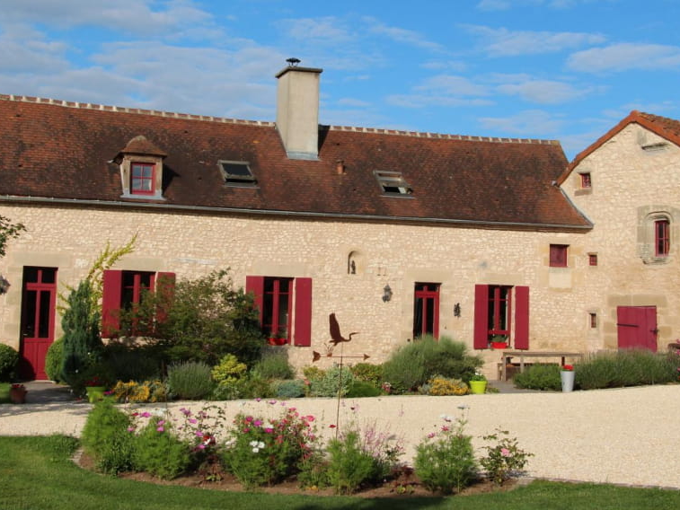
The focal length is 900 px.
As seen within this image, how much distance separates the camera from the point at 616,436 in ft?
36.3

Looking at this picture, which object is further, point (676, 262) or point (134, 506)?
point (676, 262)

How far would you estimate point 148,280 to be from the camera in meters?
18.3

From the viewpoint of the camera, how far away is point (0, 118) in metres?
19.0

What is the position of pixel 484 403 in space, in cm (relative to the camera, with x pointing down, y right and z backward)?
(235, 228, -1413)

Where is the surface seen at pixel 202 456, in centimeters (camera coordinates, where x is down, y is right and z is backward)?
(202, -138, -907)

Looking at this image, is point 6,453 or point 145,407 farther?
point 145,407

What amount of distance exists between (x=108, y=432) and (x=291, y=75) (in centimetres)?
1341

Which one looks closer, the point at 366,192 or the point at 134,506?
the point at 134,506

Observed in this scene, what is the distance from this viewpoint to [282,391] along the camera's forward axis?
49.5 ft

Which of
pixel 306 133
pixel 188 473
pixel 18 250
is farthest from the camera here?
pixel 306 133

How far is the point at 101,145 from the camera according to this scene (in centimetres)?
1925

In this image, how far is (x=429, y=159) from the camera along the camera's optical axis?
72.0ft

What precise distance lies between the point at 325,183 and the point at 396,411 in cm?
803

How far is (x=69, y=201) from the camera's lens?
692 inches

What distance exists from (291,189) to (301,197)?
12.7 inches

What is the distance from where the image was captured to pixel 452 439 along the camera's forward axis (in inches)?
331

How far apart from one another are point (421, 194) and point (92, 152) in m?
7.25

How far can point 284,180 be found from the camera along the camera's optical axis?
19877 mm

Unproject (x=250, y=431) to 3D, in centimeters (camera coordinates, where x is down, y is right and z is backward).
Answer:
(169, -86, -863)

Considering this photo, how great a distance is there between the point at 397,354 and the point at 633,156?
726 centimetres

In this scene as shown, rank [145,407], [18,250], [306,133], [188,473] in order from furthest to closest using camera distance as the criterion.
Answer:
[306,133] → [18,250] → [145,407] → [188,473]

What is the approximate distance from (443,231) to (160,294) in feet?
21.4
